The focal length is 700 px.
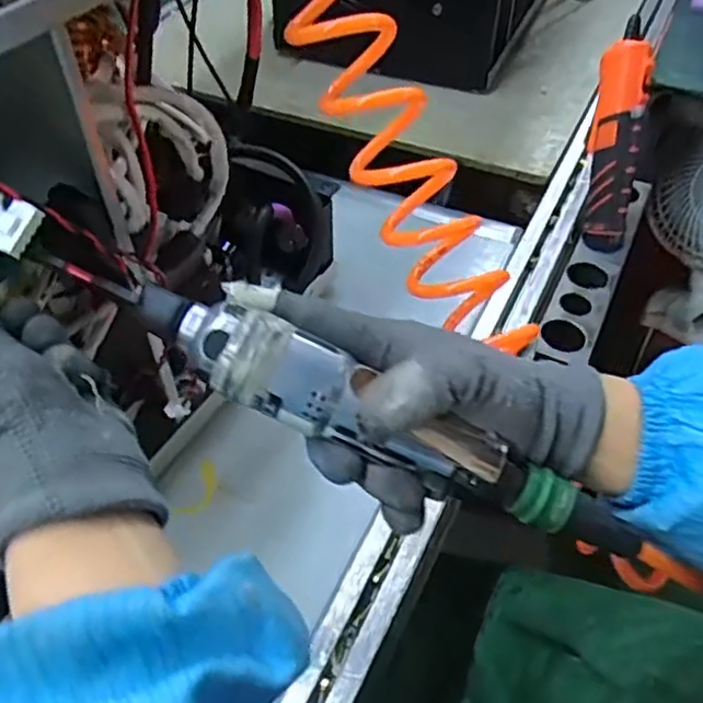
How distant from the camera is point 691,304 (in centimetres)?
105.7

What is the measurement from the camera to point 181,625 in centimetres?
20.7

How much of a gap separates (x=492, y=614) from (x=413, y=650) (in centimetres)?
7.2

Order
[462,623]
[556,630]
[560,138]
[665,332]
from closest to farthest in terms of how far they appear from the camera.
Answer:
[556,630] → [462,623] → [560,138] → [665,332]

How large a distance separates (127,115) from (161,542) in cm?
22.8

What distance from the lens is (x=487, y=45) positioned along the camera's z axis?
0.809 metres

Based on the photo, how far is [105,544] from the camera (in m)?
0.238

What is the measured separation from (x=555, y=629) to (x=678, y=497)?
257mm

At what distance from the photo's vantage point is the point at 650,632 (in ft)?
1.653

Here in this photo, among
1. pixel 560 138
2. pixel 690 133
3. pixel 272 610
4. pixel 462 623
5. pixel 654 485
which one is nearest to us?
pixel 272 610

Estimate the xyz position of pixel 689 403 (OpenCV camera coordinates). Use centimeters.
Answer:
(15.7, 2.4, 32.8)

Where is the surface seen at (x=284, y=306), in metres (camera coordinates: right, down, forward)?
(-0.031, -0.021, 0.328)

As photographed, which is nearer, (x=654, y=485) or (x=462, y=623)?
(x=654, y=485)

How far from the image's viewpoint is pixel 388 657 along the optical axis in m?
0.574

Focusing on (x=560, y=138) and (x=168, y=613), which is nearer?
(x=168, y=613)

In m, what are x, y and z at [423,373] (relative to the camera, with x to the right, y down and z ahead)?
(0.029, 0.009, 0.282)

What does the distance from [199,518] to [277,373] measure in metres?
0.282

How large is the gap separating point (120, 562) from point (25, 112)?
248 millimetres

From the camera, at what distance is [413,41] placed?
82.5 centimetres

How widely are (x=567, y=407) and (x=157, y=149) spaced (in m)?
0.267

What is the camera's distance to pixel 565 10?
0.986 meters

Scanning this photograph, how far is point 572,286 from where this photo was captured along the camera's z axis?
67.0 cm
